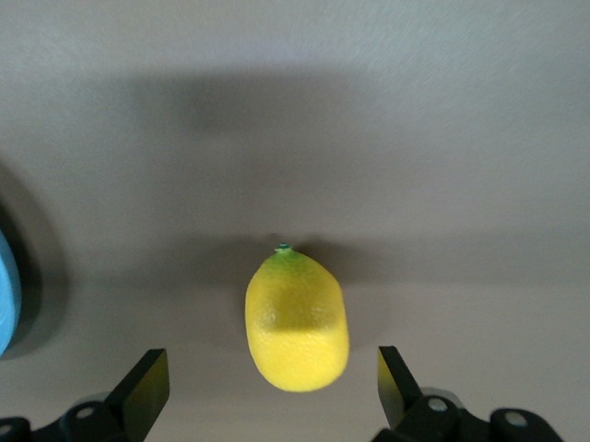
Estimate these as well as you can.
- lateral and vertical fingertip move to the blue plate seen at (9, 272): left 0.174 meters and up 0.020 meters
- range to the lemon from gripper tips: 0.027 meters
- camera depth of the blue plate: 0.228 meters
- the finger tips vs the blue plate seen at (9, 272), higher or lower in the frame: lower
